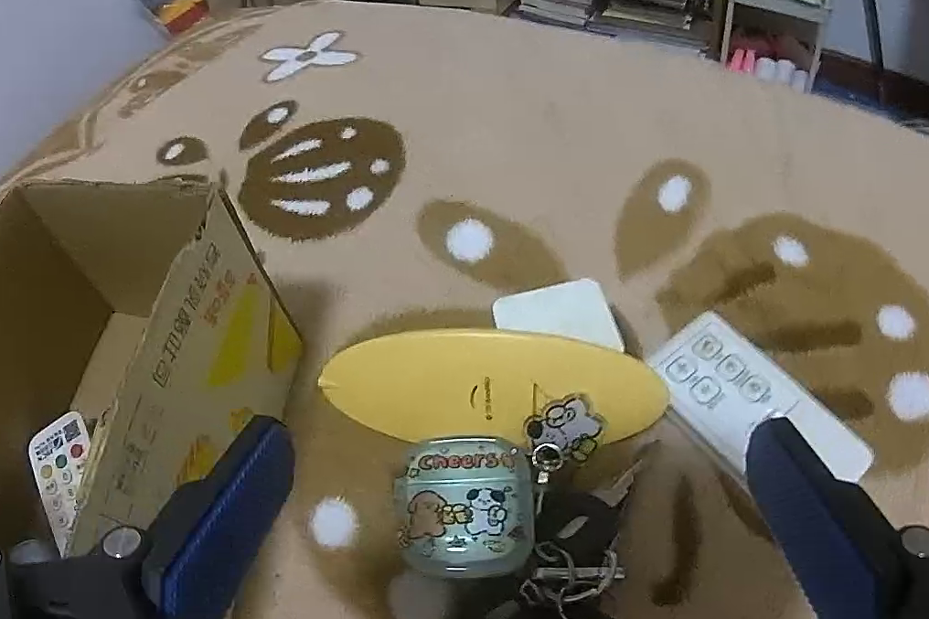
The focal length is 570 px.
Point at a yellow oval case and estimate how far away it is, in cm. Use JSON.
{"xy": [412, 388], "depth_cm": 22.6}
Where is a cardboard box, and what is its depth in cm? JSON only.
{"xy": [128, 304], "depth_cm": 26.6}
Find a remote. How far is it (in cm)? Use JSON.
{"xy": [722, 383], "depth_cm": 22.8}
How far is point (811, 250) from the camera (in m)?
0.28
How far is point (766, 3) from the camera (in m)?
0.86
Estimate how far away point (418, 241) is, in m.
0.30
